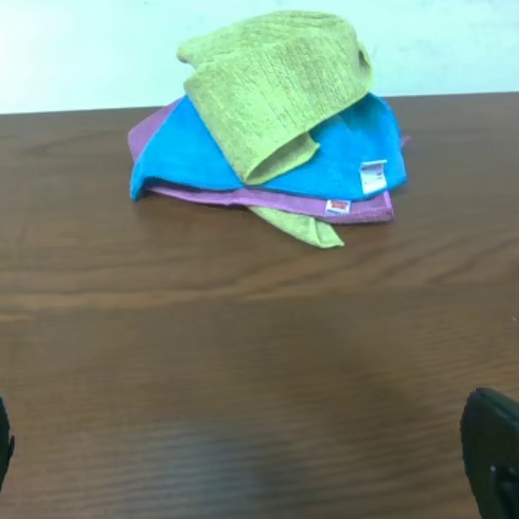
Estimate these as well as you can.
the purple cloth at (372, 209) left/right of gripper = Right.
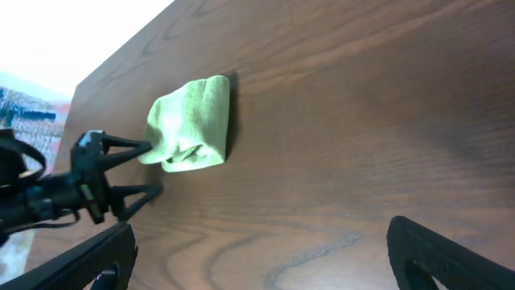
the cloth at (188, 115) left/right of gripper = Left.
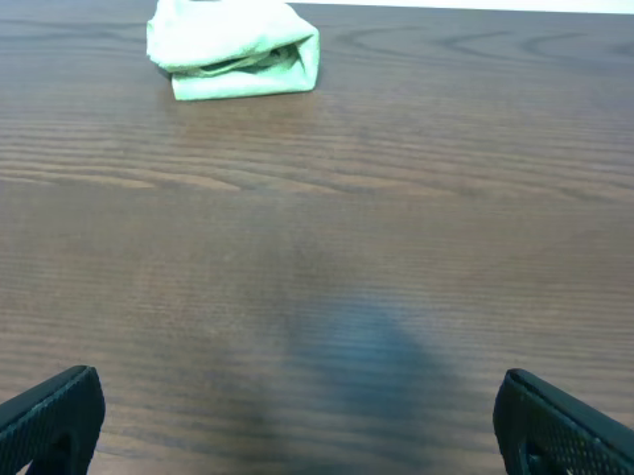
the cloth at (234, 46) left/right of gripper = Left.
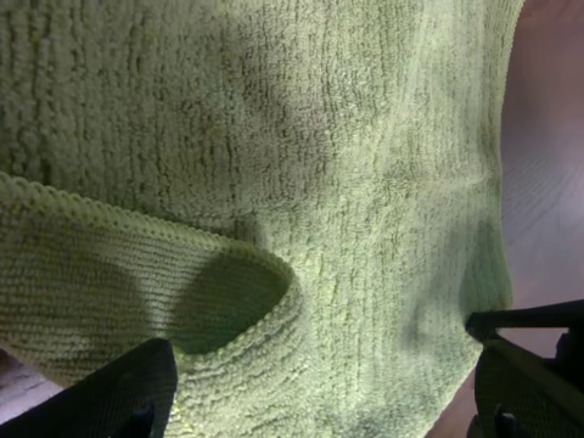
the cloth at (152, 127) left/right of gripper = Left.
